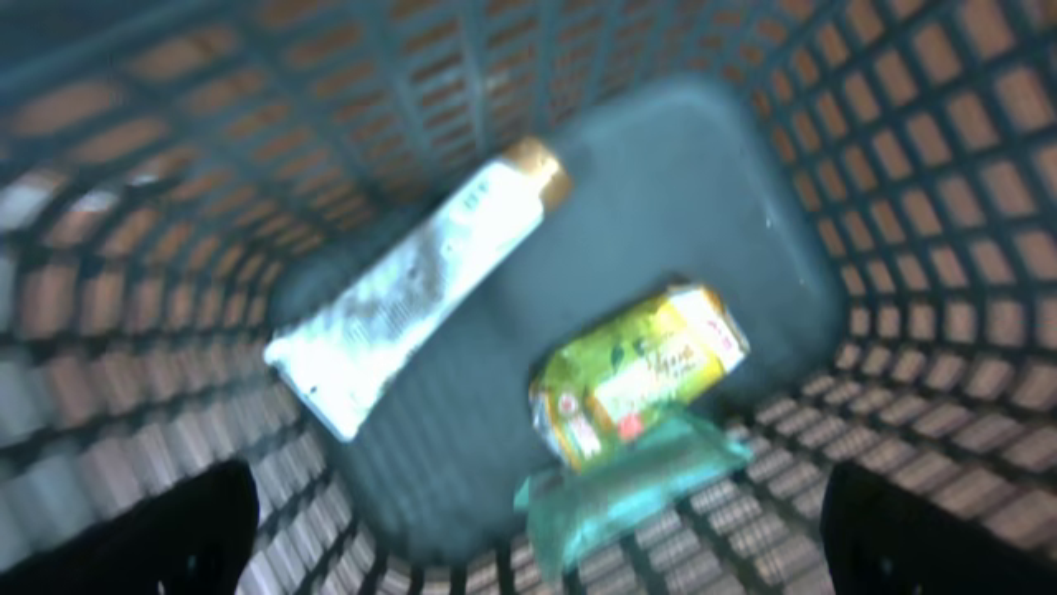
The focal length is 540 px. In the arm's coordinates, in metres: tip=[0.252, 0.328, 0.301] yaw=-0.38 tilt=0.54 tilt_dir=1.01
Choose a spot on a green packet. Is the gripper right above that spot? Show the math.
Green packet: at (639, 366)
Where the gripper would land: (486, 376)
Gap right in the picture ≈ 0.094 m
Gap up in the picture ≈ 0.011 m
Picture right, in the arm's axes = (cos(yaw), sin(yaw)) = (cos(-0.38), sin(-0.38)) = (0.929, -0.371)
Picture up, in the arm's axes = (-sin(yaw), cos(yaw)) = (0.371, 0.929)
Move = gap right * picture right + gap up * picture up = 0.094 * (0.929, -0.371) + 0.011 * (0.371, 0.929) = (0.091, -0.025) m
Goal = tip + move = (0.252, 0.328) + (0.091, -0.025) = (0.343, 0.303) m
Length of the move = sqrt(0.091^2 + (-0.025)^2) = 0.094 m
Lined up (within 0.02 m)? 0.094 >= 0.02, so no
